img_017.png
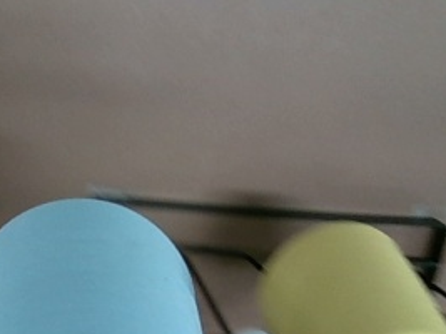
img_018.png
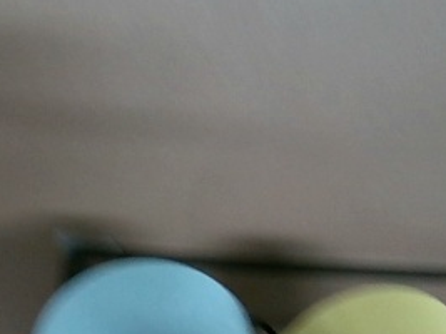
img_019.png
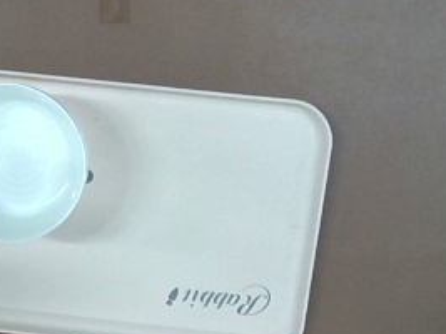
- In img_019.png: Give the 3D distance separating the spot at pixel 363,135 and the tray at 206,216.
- Best guess: 142 millimetres.
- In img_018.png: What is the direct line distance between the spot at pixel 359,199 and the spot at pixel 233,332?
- ~140 millimetres
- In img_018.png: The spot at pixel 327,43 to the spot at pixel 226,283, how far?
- Close to 119 millimetres.
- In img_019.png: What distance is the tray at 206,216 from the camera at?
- Roughly 541 millimetres from the viewpoint.
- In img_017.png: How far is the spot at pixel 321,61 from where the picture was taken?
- It's about 388 millimetres away.
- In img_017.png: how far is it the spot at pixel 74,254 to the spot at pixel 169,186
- Roughly 222 millimetres in a straight line.
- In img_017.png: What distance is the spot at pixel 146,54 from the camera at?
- I'd say 354 millimetres.
